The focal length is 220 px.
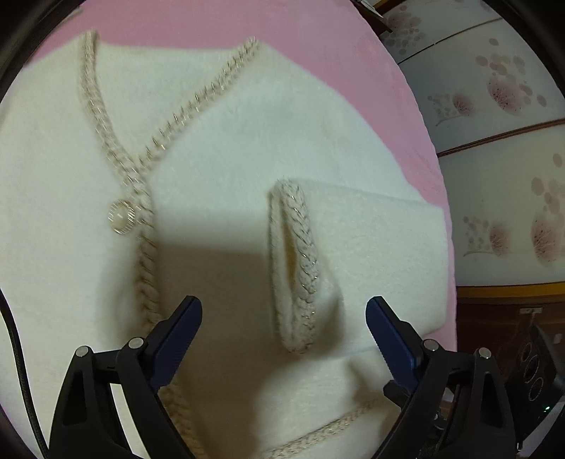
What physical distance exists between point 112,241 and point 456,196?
1263mm

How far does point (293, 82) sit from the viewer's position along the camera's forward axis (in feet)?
0.553

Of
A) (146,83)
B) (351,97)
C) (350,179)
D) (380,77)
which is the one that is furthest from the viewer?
(380,77)

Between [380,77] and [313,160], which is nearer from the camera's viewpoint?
[313,160]

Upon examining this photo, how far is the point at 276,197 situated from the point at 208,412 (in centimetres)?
16.0

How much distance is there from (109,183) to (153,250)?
50 mm

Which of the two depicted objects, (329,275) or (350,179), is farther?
(350,179)

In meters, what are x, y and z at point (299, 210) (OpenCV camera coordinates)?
(0.013, -0.019, 0.147)

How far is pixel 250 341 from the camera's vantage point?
13.4 cm

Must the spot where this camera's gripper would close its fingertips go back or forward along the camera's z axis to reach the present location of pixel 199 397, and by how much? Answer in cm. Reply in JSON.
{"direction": "back", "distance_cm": 2.3}

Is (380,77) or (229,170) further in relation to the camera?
(380,77)

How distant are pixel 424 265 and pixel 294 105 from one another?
22.9 cm

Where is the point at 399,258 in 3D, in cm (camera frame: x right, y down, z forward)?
(12.2, 2.1, 19.8)

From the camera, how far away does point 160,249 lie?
0.114 m

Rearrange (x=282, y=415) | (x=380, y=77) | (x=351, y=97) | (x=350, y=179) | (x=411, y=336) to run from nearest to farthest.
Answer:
(x=411, y=336) → (x=282, y=415) → (x=350, y=179) → (x=351, y=97) → (x=380, y=77)

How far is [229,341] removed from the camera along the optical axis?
128mm

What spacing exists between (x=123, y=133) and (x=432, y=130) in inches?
53.06

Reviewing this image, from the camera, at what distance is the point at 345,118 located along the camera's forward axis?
0.654 feet

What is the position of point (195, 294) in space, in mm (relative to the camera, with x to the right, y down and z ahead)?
(-52, 34, 123)

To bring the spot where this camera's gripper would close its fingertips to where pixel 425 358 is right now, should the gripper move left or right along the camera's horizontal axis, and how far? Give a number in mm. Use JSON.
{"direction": "right", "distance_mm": 53}

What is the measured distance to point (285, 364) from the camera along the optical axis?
14.1 centimetres

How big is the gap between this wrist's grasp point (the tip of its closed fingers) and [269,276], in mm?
21

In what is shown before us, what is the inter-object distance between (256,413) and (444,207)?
1.466 ft

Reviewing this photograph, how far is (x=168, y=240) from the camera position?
117mm

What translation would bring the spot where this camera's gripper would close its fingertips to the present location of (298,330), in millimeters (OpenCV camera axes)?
(12, 27, 6)

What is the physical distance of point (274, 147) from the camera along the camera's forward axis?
0.153m

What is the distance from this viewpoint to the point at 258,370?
131 mm
